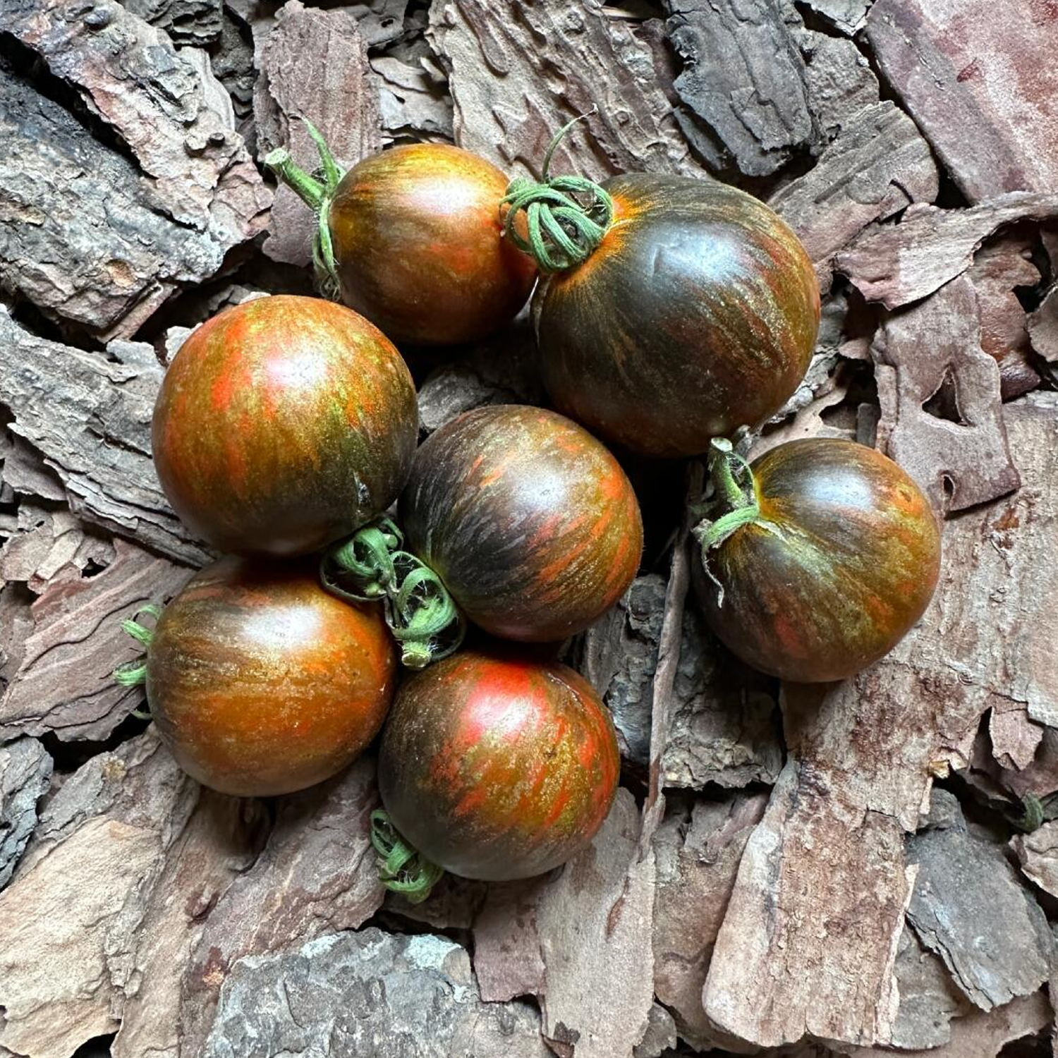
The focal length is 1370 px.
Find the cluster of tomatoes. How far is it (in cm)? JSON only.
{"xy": [496, 499], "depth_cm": 20.0}
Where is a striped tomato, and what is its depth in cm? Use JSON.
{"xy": [285, 427], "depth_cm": 19.0}
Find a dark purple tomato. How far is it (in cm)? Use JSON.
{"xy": [678, 317], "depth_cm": 20.0}
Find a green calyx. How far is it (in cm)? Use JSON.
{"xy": [314, 202], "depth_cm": 22.2}
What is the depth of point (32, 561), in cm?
23.2
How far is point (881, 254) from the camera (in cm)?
23.6
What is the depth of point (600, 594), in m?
0.204
